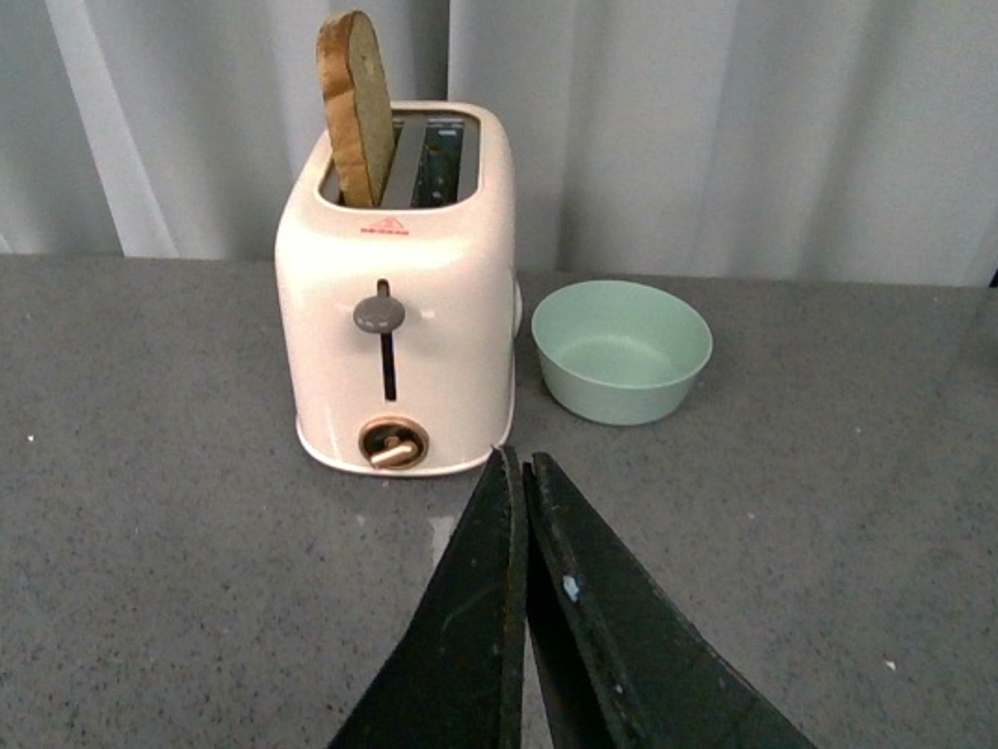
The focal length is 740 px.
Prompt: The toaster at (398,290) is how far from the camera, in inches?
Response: 14.1

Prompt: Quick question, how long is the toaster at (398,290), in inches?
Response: 7.0

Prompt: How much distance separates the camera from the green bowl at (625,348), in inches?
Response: 22.0

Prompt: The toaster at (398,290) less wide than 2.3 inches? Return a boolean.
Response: false

